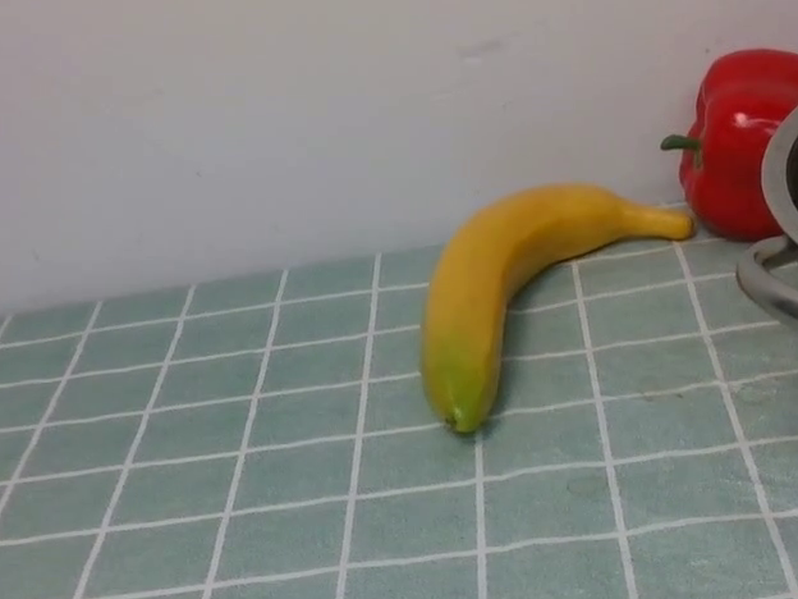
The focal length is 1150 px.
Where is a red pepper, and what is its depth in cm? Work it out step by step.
Pixel: (760, 81)
Endpoints: (707, 225), (768, 49)
Apparent size = √((768 − 707)² + (225 − 49)²) = 186 px
Physical size ≈ 7.7 cm
Distance from the camera = focal length × physical size ÷ apparent size = 1150 × 7.7 ÷ 186 = 47.6 cm
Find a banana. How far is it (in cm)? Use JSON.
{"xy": [544, 225], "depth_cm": 50.1}
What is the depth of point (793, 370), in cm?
42.8
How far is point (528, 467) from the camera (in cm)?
40.6
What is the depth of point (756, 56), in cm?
49.7
